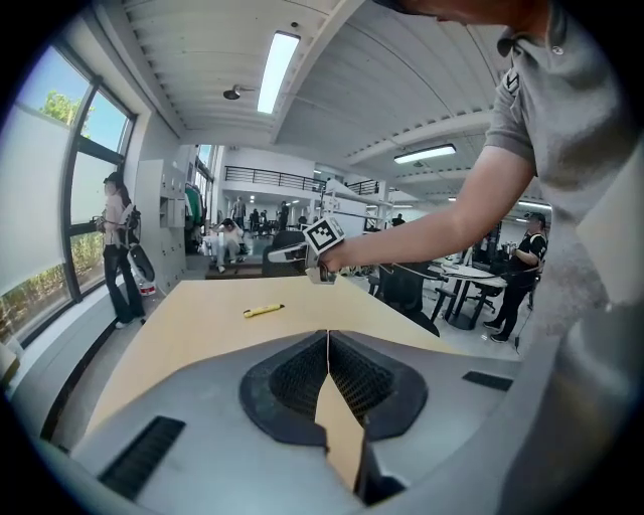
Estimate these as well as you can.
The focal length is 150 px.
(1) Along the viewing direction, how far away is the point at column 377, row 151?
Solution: ~105.7 inches
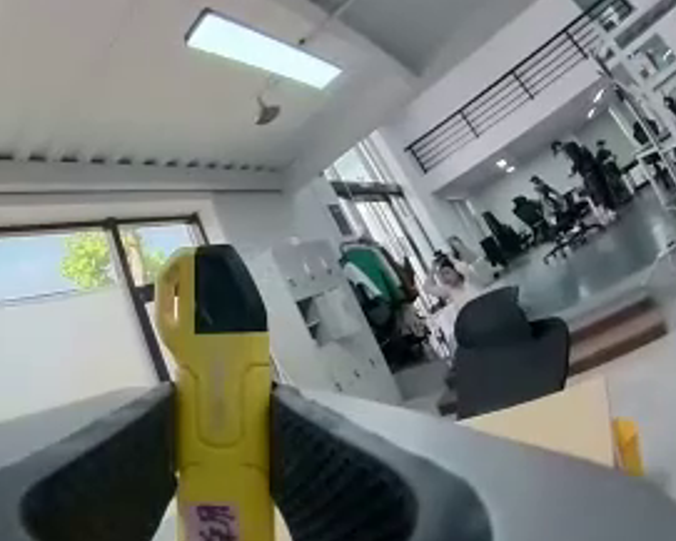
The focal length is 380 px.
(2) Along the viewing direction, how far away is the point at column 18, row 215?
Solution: ~77.6 inches
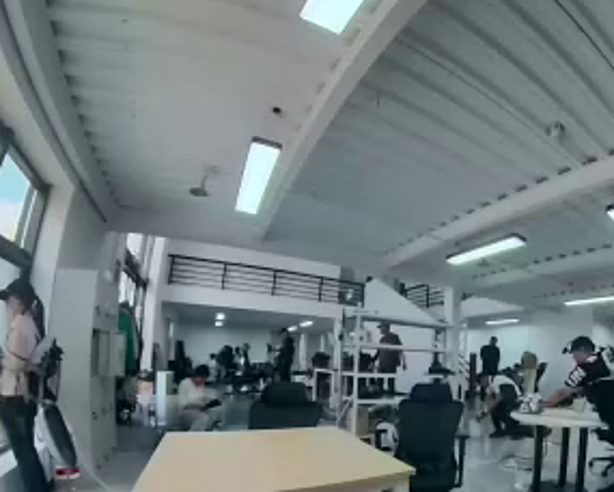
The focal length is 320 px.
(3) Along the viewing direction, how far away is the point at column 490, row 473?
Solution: ~95.2 inches
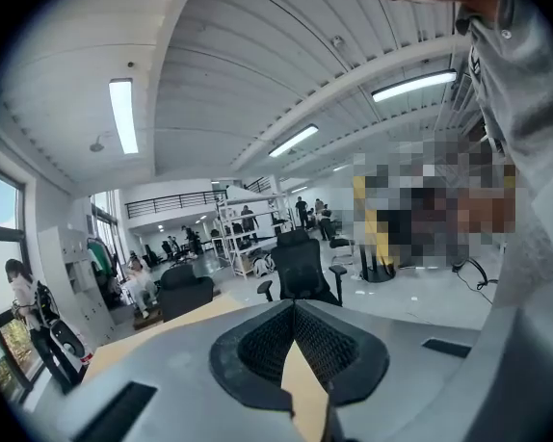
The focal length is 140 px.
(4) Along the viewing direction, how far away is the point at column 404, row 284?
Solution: ~56.0 inches
